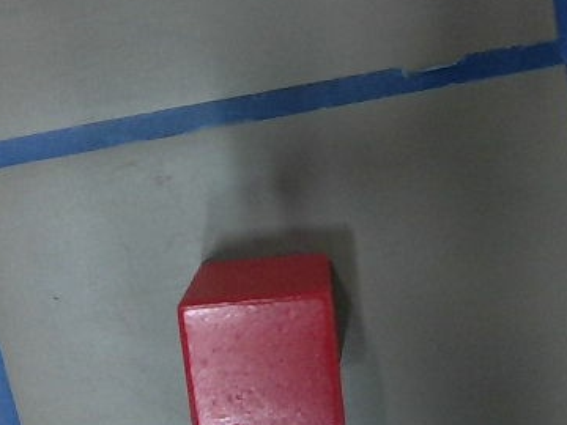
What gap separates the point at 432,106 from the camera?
10.29 inches

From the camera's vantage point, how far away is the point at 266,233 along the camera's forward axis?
0.903 ft

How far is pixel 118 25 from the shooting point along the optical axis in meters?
0.260

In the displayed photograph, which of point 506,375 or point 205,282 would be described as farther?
point 506,375

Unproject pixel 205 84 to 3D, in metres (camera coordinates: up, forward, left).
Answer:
(0.046, 0.264, 0.028)

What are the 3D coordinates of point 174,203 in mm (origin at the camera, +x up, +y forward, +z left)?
(3, 274, 41)

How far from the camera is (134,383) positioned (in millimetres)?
290

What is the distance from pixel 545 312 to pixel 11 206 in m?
0.205

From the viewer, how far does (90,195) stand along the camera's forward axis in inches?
10.80

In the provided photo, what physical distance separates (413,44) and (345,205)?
6.3 cm

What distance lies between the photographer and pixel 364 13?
0.256m

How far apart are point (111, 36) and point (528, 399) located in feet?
0.685

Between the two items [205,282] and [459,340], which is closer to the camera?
[205,282]

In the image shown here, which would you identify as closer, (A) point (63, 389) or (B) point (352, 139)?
(B) point (352, 139)

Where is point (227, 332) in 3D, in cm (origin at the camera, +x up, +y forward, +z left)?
(-3.8, 23.1, 1.8)

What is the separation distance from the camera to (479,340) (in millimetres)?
280

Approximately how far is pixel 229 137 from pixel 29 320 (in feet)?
0.347

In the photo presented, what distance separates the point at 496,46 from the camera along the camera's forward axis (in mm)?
256

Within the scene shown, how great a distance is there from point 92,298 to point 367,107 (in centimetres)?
12.7

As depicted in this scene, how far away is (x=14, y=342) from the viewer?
288 mm
